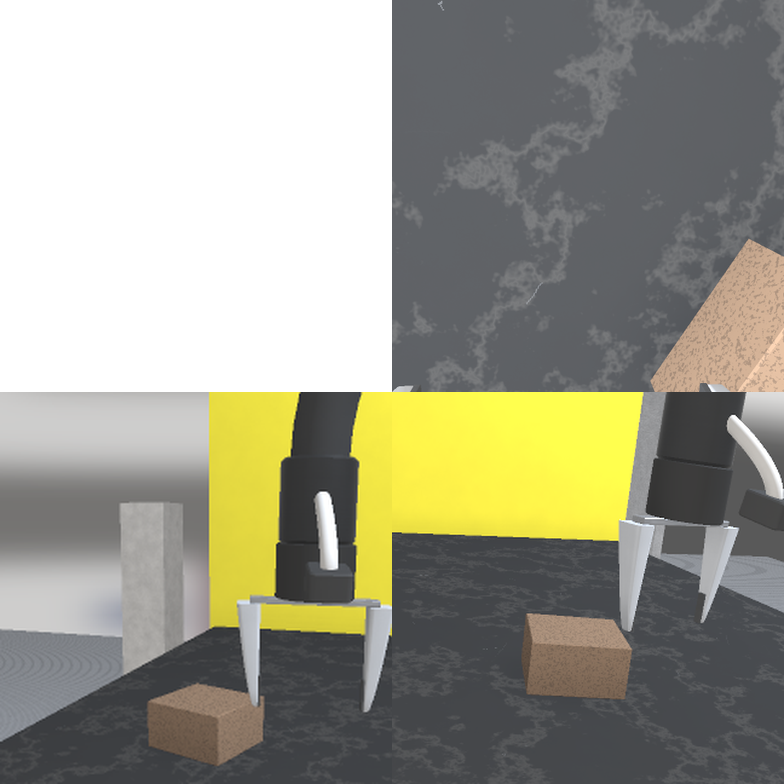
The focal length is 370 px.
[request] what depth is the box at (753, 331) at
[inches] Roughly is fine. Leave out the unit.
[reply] 6
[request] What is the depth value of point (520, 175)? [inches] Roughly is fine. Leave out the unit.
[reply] 6
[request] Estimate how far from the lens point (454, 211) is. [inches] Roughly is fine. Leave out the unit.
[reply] 6
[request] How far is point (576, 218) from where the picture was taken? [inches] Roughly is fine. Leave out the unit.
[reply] 6
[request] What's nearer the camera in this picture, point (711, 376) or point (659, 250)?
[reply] point (711, 376)
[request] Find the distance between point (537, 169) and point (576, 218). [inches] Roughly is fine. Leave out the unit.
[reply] 1
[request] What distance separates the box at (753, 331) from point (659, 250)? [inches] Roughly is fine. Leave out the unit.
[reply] 2
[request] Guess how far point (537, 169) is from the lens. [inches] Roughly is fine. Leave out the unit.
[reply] 6
